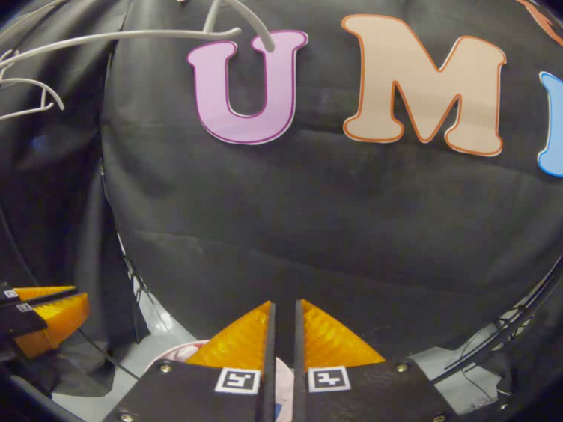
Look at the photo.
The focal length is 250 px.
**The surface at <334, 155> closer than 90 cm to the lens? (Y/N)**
Y.

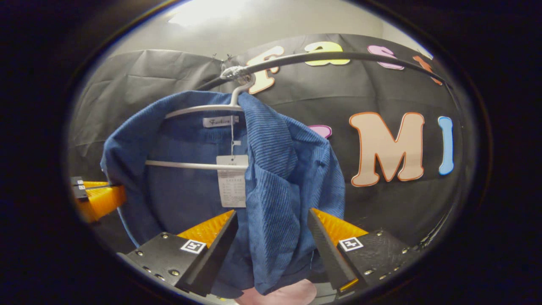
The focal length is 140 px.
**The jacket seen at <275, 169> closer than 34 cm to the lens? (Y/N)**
Y.

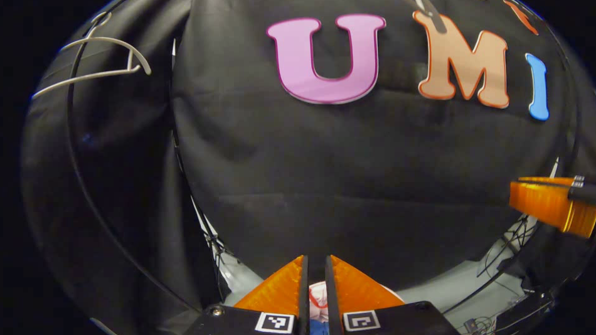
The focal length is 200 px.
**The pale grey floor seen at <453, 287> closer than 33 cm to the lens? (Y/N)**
N.

